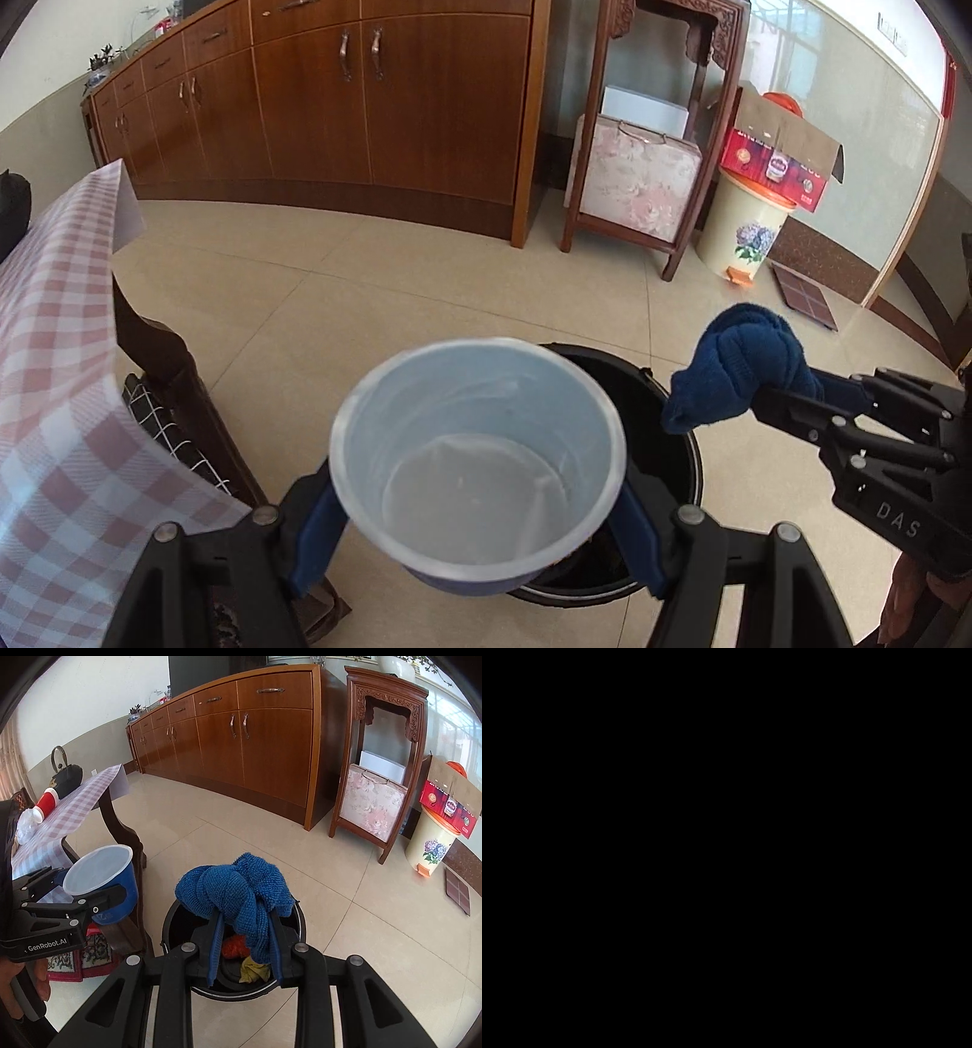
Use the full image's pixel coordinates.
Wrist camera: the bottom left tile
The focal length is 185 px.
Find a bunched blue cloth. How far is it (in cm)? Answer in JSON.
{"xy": [232, 885], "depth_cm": 10.5}
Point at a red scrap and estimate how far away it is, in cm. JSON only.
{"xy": [233, 945], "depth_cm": 45.5}
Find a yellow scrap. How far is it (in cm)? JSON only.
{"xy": [253, 969], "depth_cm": 40.5}
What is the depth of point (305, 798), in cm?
76.2
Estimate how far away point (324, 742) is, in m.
0.57
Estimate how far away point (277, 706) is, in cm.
54.5
